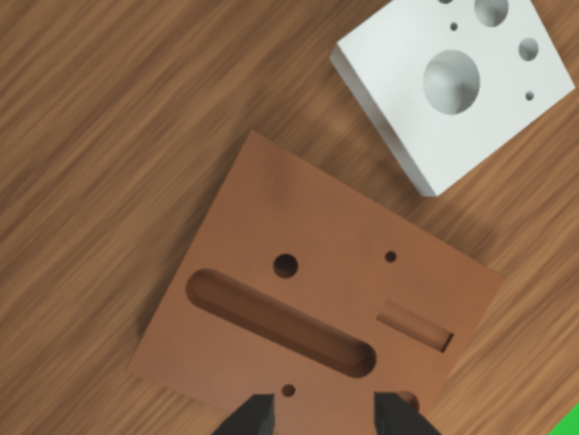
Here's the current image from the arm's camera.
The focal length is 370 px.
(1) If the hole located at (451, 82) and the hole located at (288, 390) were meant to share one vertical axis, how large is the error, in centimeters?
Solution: 22
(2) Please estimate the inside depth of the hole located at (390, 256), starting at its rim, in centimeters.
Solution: 1
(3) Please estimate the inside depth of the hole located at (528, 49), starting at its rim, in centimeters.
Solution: 1
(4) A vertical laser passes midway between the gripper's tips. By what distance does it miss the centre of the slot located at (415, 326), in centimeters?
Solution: 7
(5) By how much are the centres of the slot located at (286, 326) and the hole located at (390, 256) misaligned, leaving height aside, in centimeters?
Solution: 8
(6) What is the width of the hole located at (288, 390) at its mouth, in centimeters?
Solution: 1
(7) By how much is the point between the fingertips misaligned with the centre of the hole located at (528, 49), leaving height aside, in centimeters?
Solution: 23
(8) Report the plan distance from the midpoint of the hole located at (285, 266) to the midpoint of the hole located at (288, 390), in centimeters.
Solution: 8
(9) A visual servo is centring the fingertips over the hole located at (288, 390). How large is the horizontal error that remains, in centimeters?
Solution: 4
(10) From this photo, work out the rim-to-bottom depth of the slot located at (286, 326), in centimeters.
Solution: 2
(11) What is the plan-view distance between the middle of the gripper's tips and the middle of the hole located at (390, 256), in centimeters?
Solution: 7
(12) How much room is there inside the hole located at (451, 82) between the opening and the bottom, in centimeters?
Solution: 2
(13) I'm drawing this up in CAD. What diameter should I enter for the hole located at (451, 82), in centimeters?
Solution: 4
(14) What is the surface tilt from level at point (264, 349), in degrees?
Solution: 0
